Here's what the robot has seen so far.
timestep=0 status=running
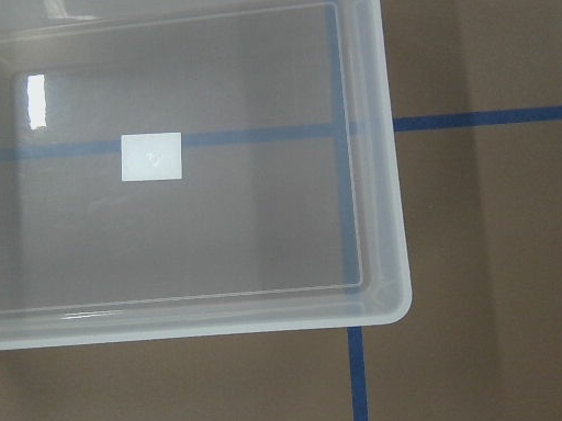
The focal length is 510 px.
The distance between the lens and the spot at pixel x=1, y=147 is 15.3 in.
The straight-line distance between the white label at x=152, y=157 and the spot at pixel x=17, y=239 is 4.6 in.
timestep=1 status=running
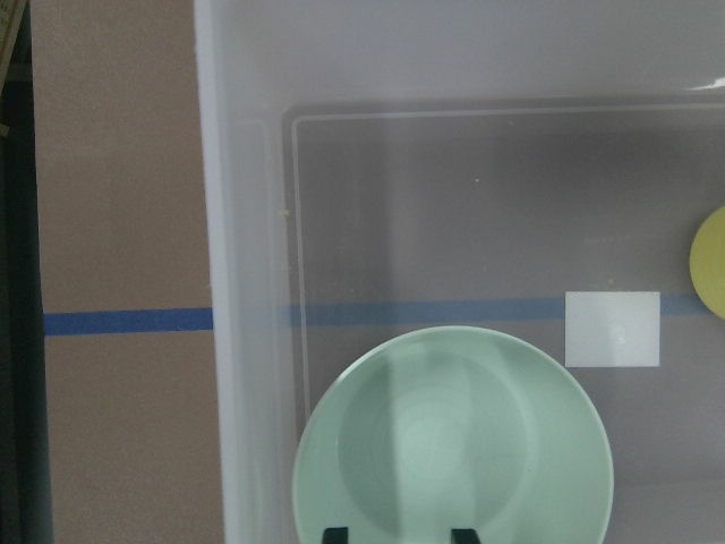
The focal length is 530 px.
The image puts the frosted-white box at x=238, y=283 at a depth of 5.7 in.
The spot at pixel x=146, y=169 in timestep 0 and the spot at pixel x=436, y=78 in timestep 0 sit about 8.6 in from each other.
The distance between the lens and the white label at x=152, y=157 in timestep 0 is 14.9 in.
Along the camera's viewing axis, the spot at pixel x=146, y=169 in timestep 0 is 14.8 in out.
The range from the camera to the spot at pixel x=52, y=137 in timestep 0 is 15.2 in.
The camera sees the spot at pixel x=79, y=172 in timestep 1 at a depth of 9.2 in.
